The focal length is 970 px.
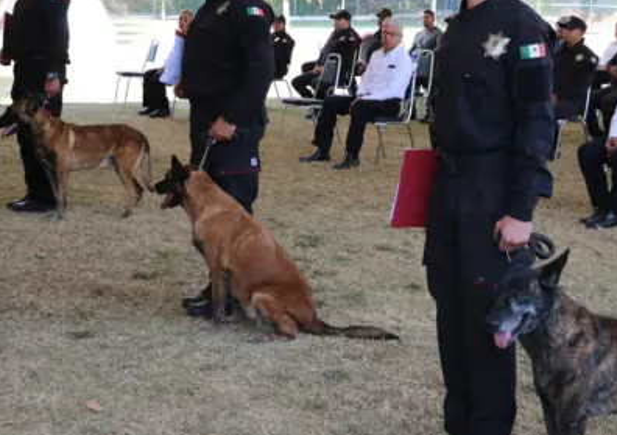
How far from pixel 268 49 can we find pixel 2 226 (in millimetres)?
2879

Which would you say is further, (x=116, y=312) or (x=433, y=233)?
(x=116, y=312)

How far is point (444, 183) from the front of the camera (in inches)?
113

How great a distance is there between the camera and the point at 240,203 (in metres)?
4.80

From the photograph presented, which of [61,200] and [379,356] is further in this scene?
[61,200]

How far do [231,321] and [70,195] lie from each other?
11.0ft

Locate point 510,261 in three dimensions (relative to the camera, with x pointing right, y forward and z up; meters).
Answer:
(0.58, 2.81, -0.13)

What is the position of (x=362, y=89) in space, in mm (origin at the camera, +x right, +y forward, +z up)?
(530, 9571, 1261)

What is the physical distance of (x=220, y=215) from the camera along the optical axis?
14.6 ft

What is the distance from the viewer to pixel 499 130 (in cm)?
274

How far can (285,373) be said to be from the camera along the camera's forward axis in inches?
157

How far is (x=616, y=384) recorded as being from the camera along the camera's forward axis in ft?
9.18

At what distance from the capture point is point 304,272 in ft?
18.5

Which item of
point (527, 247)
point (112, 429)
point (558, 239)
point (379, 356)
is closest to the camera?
point (527, 247)

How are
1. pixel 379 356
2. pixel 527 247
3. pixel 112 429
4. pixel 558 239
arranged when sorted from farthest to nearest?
1. pixel 558 239
2. pixel 379 356
3. pixel 112 429
4. pixel 527 247

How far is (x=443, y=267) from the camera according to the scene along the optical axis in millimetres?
2944

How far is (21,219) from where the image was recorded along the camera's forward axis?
673 centimetres

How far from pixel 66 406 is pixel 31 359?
1.85ft

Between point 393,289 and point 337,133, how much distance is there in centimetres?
547

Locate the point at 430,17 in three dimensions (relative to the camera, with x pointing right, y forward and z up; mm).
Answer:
(1755, 13906, 2862)

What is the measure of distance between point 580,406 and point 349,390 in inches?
48.3

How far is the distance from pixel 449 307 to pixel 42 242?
3.78 metres

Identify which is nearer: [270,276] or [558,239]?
[270,276]
